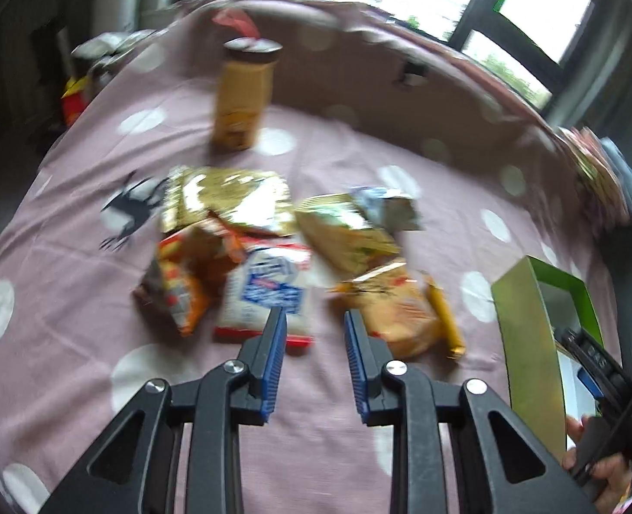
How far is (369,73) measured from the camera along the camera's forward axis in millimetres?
398

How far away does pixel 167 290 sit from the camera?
0.477 feet

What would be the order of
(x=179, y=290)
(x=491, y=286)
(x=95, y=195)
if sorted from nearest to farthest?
(x=179, y=290), (x=95, y=195), (x=491, y=286)

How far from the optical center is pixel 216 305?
0.630 feet

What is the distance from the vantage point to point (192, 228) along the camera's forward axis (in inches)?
6.37

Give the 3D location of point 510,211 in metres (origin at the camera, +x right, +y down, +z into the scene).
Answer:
(0.388, -0.088, 0.423)

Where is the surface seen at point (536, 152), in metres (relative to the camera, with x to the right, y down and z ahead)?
(0.516, -0.241, 0.424)

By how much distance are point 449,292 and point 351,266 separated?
0.404 ft

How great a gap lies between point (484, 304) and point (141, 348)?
13.61 inches

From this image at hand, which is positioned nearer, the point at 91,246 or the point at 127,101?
the point at 91,246

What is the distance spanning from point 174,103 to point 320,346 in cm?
39.9

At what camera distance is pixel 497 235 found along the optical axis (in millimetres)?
361

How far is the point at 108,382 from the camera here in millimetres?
128

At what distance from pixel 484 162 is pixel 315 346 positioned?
520 millimetres

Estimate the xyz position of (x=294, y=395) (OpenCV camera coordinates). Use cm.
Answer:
(-1.5, 9.7, 16.9)

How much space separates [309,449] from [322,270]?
0.152 m

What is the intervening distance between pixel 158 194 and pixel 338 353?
0.227m

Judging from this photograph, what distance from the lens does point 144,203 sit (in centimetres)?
21.9

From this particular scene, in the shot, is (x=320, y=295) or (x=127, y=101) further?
(x=127, y=101)

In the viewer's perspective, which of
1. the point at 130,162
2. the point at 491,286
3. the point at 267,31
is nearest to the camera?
the point at 130,162

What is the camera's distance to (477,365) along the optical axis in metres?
0.217

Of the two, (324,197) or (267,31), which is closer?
(324,197)

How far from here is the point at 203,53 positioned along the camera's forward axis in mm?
348
